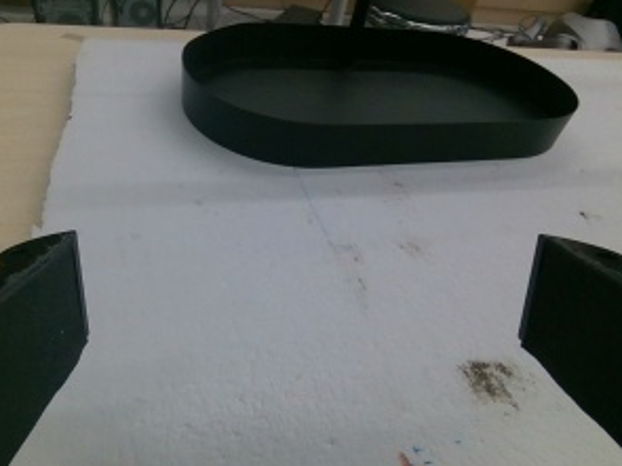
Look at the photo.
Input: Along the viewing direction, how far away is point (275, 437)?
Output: around 156mm
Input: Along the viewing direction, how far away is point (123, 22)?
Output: around 1491mm
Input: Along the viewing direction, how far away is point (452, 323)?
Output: around 210mm
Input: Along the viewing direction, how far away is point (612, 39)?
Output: around 2126mm
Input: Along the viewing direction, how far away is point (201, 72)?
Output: around 331mm
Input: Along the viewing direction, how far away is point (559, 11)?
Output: around 2440mm
